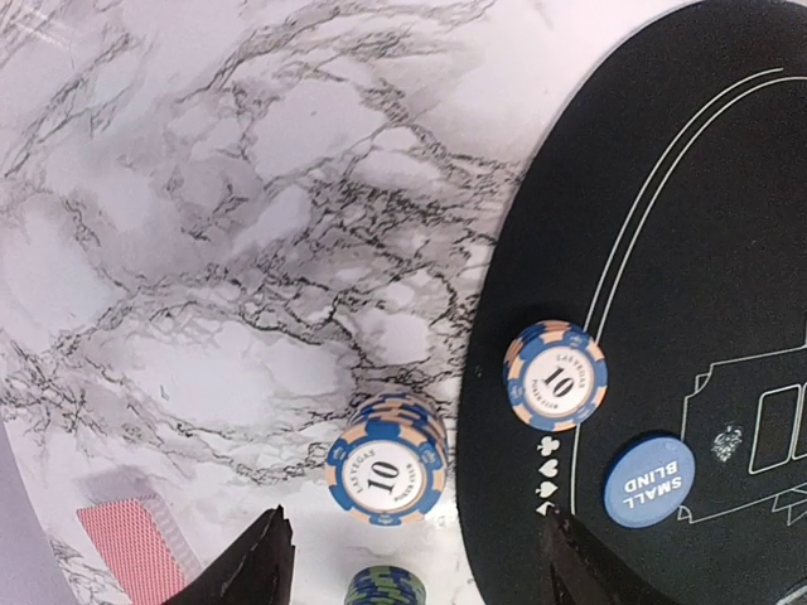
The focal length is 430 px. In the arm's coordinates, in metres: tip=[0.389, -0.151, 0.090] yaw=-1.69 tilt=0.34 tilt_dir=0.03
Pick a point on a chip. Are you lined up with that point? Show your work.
Chip: at (556, 371)
Where the gripper would land: (422, 464)
Error right in the picture ≈ 0.049 m
Error up in the picture ≈ 0.024 m
Picture right, in the arm's axes = (cos(yaw), sin(yaw)) = (cos(-1.69), sin(-1.69)) = (-0.119, -0.993)
Picture up, in the arm's axes = (-sin(yaw), cos(yaw)) = (0.993, -0.119)
Move = error right · picture right + error up · picture up = 0.049 · (-0.119, -0.993) + 0.024 · (0.993, -0.119) = (0.018, -0.052) m
Goal = tip + move = (0.389, -0.151) + (0.018, -0.052) = (0.407, -0.203) m
Distance to move = √(0.018² + (-0.052)²) = 0.055 m
Lined up (within 0.02 m)? 0.055 ≥ 0.02, so no
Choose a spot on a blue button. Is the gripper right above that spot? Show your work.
Blue button: at (651, 479)
Where the gripper would land: (422, 464)
Error right in the picture ≈ 0.105 m
Error up in the picture ≈ -0.033 m
Picture right, in the arm's axes = (cos(yaw), sin(yaw)) = (cos(-1.69), sin(-1.69)) = (-0.119, -0.993)
Picture up, in the arm's axes = (-sin(yaw), cos(yaw)) = (0.993, -0.119)
Move = error right · picture right + error up · picture up = 0.105 · (-0.119, -0.993) + (-0.033) · (0.993, -0.119) = (-0.045, -0.100) m
Goal = tip + move = (0.389, -0.151) + (-0.045, -0.100) = (0.344, -0.251) m
Distance to move = √((-0.045)² + (-0.100)²) = 0.110 m
Lined up (within 0.02 m)? 0.110 ≥ 0.02, so no
